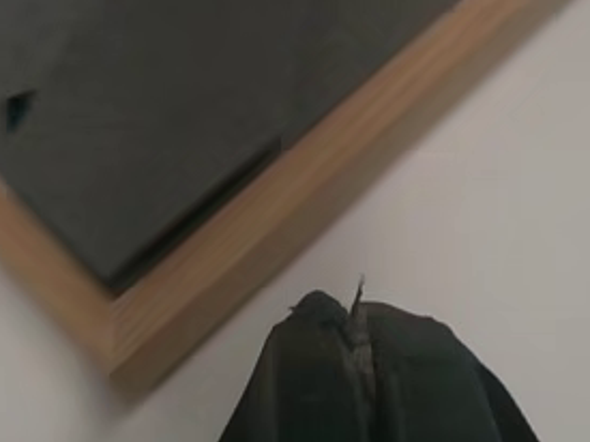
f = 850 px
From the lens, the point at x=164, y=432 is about 5.8 inches away.
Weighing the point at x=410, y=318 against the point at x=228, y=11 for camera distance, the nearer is the point at x=410, y=318.
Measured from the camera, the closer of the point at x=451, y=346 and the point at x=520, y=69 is the point at x=451, y=346.
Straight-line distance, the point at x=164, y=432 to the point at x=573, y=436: 2.8 inches.
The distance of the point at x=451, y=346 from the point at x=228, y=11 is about 3.7 inches.
